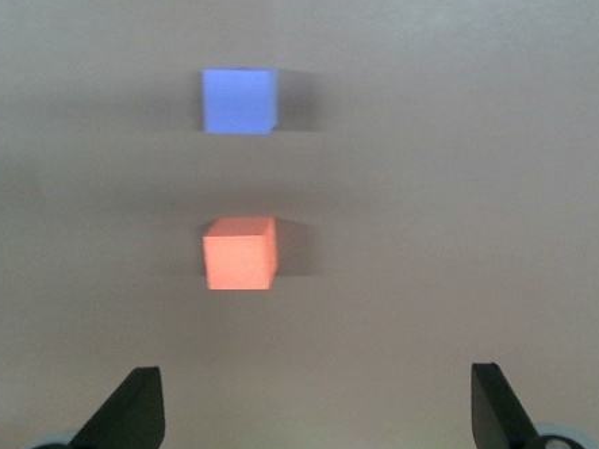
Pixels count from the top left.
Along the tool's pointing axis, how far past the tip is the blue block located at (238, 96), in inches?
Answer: 13.5 inches
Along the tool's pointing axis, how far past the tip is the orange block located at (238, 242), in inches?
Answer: 14.5 inches
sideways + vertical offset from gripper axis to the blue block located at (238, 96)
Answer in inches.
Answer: 3.6 inches to the left, then 4.0 inches up
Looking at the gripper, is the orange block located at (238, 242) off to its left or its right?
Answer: left
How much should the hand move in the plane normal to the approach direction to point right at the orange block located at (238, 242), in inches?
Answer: 4.0 inches to the left, then 1.7 inches down
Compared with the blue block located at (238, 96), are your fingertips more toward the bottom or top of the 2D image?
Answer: bottom
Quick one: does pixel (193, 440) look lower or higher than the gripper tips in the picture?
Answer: lower
